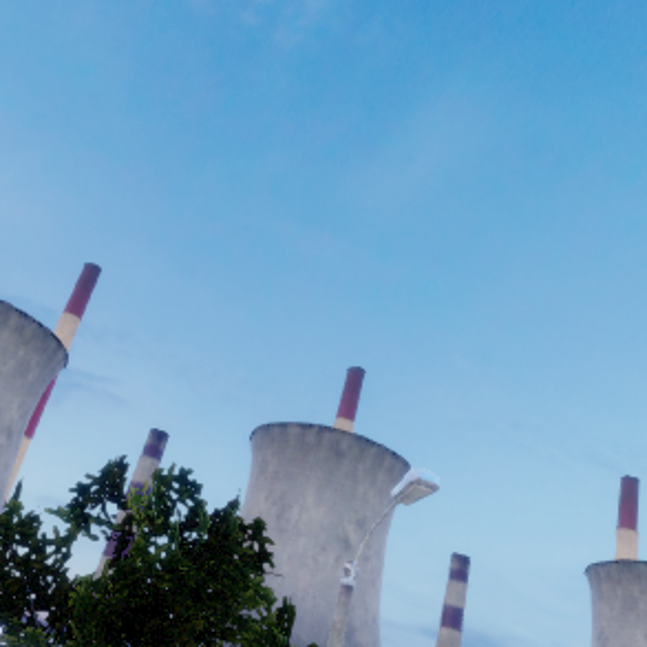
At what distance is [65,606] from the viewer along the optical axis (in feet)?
54.9

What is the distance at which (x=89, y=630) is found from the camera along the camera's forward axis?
12606 millimetres

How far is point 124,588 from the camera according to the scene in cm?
1238

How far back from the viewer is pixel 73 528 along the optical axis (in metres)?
16.3

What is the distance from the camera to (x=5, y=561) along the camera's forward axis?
15.6 metres

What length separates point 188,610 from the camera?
17183 millimetres
